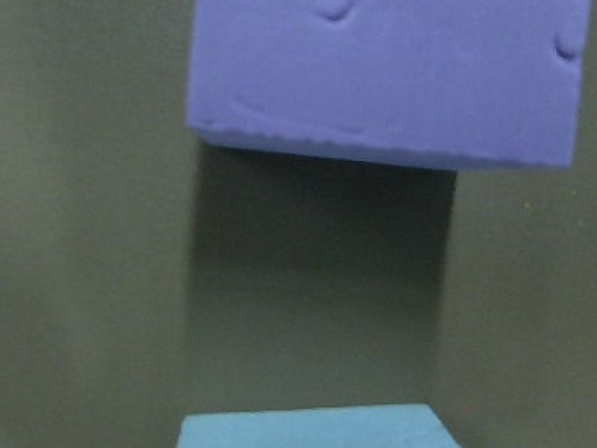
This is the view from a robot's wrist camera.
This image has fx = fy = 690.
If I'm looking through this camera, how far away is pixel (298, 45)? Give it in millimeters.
It's 107 mm away.
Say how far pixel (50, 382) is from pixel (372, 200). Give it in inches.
Looks like 3.5 in.
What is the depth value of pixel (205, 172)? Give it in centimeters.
About 16.6 cm.
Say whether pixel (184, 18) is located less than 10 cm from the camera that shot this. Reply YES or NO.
NO
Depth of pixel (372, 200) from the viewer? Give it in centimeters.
16.9 cm from the camera.
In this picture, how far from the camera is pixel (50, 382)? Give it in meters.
0.166 m, roughly.
